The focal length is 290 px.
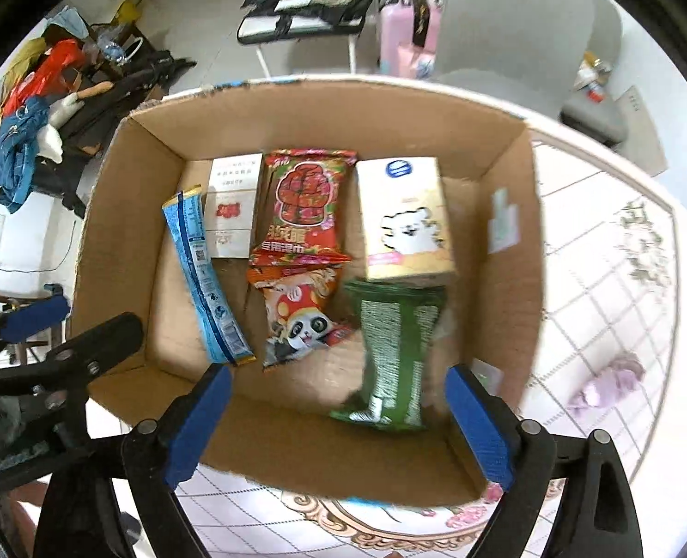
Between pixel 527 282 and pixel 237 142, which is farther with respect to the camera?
pixel 237 142

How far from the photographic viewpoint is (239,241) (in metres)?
0.237

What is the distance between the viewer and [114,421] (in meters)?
0.255

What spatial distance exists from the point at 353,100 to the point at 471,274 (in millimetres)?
165

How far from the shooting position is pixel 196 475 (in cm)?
24.2

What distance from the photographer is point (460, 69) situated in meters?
0.539

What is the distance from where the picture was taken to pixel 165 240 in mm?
259

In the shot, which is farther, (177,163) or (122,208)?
(177,163)

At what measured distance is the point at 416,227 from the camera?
0.615 feet

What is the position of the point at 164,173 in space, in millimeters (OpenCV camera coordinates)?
(-189, -114, 244)

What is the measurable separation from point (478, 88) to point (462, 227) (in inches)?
22.94

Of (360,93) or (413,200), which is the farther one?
(413,200)

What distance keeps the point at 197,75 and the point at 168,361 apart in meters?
1.619

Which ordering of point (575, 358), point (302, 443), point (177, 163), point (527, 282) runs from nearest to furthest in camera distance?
point (527, 282) < point (302, 443) < point (575, 358) < point (177, 163)

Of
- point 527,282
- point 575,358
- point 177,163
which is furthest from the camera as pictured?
point 177,163

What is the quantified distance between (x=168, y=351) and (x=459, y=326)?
0.921ft

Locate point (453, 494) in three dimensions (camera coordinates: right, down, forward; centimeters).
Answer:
(7.0, 13.3, 12.9)

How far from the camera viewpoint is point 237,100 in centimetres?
16.9

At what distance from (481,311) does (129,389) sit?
303 millimetres

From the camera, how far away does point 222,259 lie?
250mm

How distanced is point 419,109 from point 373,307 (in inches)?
5.55

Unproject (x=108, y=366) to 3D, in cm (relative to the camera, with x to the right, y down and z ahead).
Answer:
(-9.2, 3.4, 7.9)

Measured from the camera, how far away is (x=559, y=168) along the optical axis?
9.17 inches
